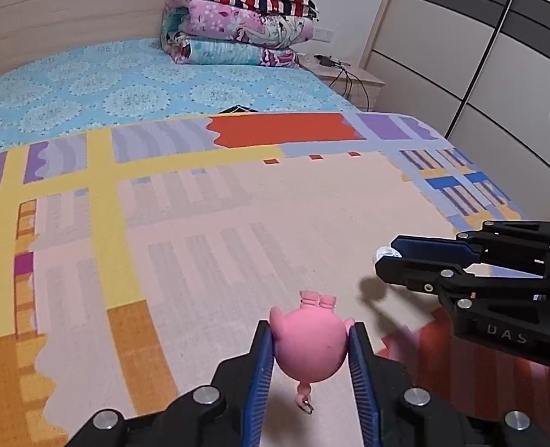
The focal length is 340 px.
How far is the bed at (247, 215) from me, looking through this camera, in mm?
Maybe 252 mm.
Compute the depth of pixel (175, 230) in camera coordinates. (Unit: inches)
Roughly 8.9 in.
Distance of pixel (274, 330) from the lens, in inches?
It's 4.4 in away.
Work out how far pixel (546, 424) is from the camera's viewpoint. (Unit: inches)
The camera is 6.1 in from pixel (546, 424).
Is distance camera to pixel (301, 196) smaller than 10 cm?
no
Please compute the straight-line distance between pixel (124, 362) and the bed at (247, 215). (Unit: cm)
Around 13.9 cm.
